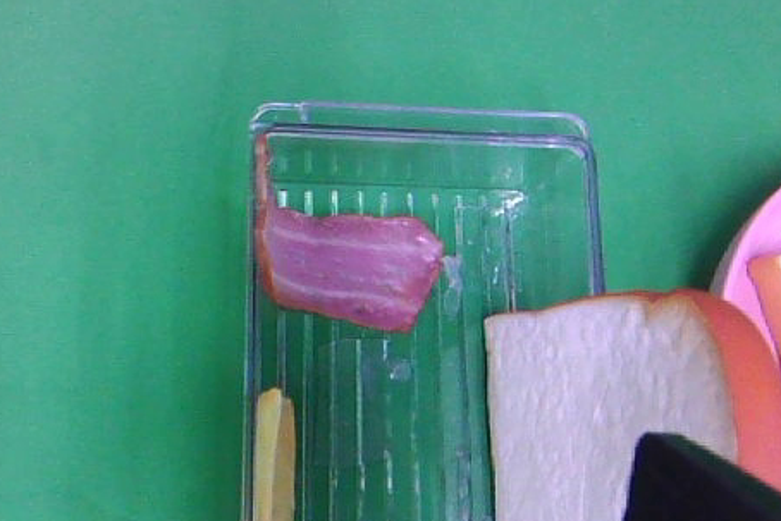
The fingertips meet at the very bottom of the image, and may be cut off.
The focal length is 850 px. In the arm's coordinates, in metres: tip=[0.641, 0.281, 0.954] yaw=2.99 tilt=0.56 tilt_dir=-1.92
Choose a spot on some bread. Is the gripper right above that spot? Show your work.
Bread: pixel (597, 372)
Spot straight below the gripper: (206, 456)
Offset right in the picture ≈ 0.123 m
Offset up in the picture ≈ 0.030 m
Picture right, in the arm's axes = (cos(yaw), sin(yaw)) = (cos(2.99), sin(2.99)) = (-0.989, 0.151)
Picture up, in the arm's axes = (-sin(yaw), cos(yaw)) = (-0.151, -0.989)
Move = offset right · picture right + offset up · picture up = 0.123 · (-0.989, 0.151) + 0.030 · (-0.151, -0.989) = (-0.126, -0.011) m
Goal = tip + move = (0.641, 0.281) + (-0.126, -0.011) = (0.515, 0.270) m
Length of the move = √((-0.126)² + (-0.011)²) = 0.126 m
Lined up (within 0.02 m)? 0.126 ≥ 0.02, so no
